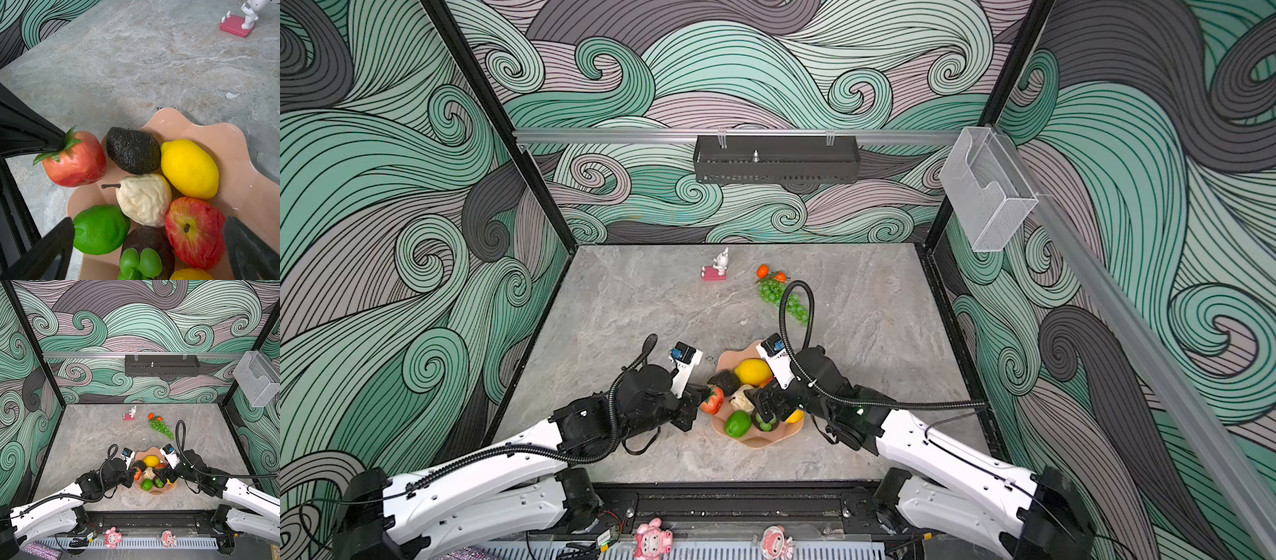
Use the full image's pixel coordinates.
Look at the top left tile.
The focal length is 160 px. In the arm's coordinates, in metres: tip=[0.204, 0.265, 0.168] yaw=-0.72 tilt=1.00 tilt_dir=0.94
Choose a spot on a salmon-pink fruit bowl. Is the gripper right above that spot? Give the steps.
Salmon-pink fruit bowl: at (236, 140)
Going straight down, the gripper lands at: (160, 229)
Gap right in the image ≈ 0.105 m
Gap up in the image ≈ 0.094 m
Image right, in the arm's axes = (cos(yaw), sin(yaw)) = (cos(-0.72), sin(-0.72)) = (0.752, -0.659)
Image up, in the arm's axes = (-sin(yaw), cos(yaw)) = (0.659, 0.752)
Move = gap right × image right + gap up × image up = 0.105 × (0.752, -0.659) + 0.094 × (0.659, 0.752) = (0.141, 0.001) m
New position = tip + move = (0.204, 0.265) + (0.141, 0.001) = (0.345, 0.266) m
Distance to move = √(0.141² + 0.001²) = 0.141 m
Lined up (within 0.02 m)? 0.141 ≥ 0.02, so no
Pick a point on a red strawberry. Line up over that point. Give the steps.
Red strawberry: at (75, 163)
Going straight down, the gripper lands at: (160, 229)
Gap right in the image ≈ -0.072 m
Gap up in the image ≈ 0.051 m
Image right, in the arm's axes = (cos(yaw), sin(yaw)) = (cos(-0.72), sin(-0.72)) = (0.752, -0.659)
Image up, in the arm's axes = (-sin(yaw), cos(yaw)) = (0.659, 0.752)
Move = gap right × image right + gap up × image up = -0.072 × (0.752, -0.659) + 0.051 × (0.659, 0.752) = (-0.021, 0.086) m
New position = tip + move = (0.204, 0.265) + (-0.021, 0.086) = (0.183, 0.351) m
Distance to move = √((-0.021)² + 0.086²) = 0.089 m
Lined up already (within 0.02 m)? 0.089 ≥ 0.02, so no
